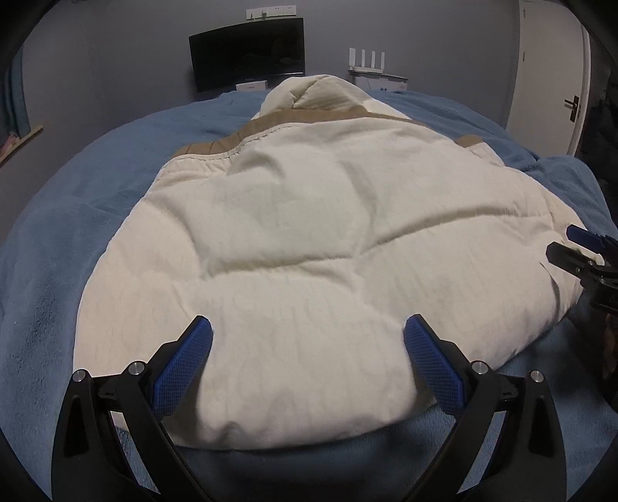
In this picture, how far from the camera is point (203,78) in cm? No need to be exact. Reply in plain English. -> Approximately 117 cm.
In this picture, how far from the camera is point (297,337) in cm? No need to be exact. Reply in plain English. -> Approximately 11 cm.
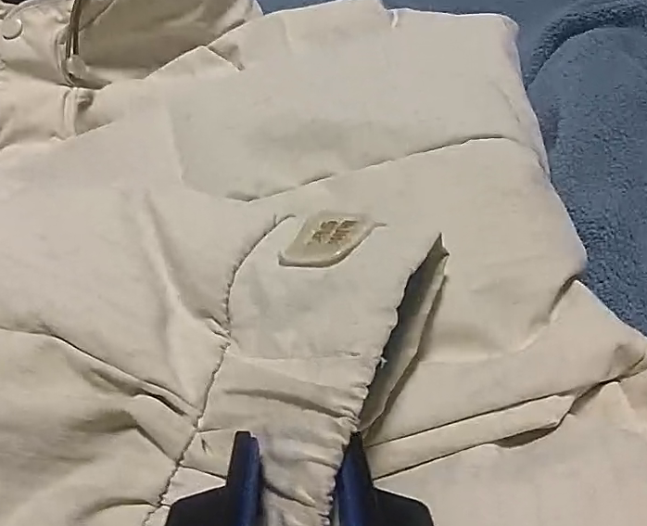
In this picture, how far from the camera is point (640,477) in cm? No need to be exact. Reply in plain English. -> Approximately 11 cm.
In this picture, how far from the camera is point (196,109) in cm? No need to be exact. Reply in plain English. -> Approximately 25 cm.
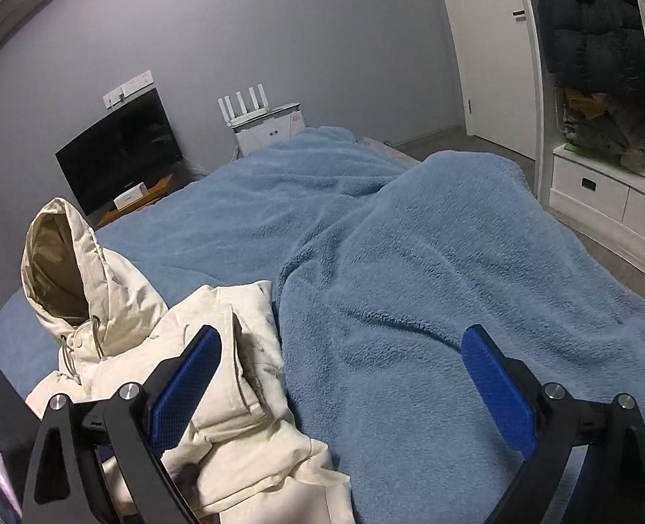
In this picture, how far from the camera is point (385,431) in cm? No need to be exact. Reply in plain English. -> Approximately 16 cm.
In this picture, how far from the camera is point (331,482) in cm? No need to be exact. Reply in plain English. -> Approximately 14 cm.
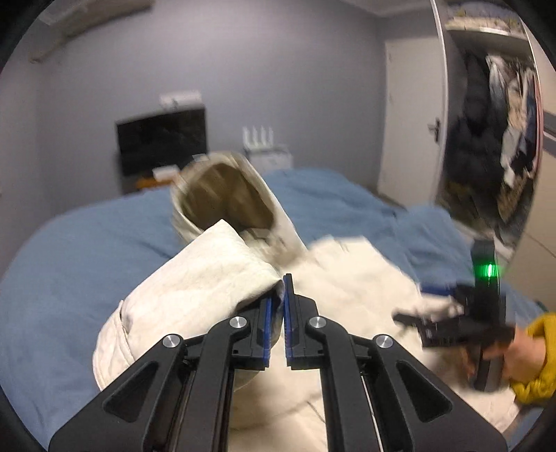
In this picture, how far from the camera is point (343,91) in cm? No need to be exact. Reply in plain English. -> Approximately 178 cm.
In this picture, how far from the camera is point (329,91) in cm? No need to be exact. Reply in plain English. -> Approximately 173 cm.
